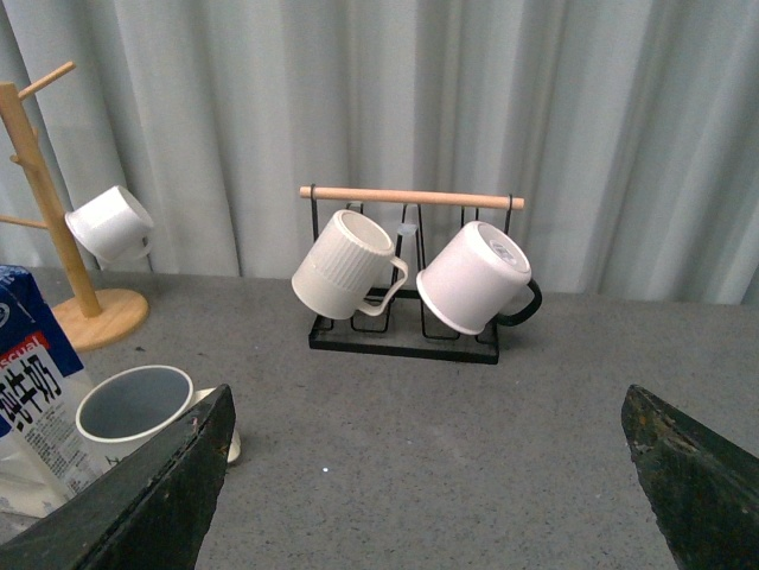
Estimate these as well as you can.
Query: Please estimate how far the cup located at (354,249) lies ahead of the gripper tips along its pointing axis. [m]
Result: 0.359
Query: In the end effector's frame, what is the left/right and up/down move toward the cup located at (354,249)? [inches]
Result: left 1.4, then down 5.3
